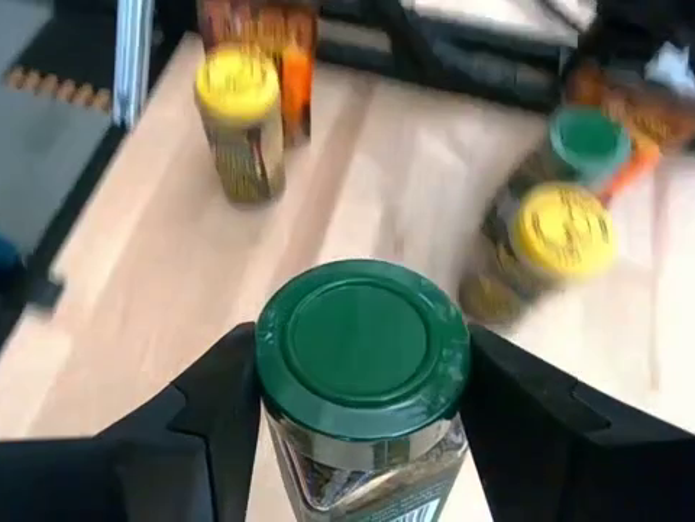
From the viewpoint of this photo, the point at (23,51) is 149.5cm away.
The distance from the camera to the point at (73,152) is 133.8cm.
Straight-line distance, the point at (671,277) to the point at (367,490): 34.8cm.
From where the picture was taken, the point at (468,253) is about 35.2cm away.
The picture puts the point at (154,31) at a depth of 37.7cm.
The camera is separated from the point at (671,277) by 35.5cm.
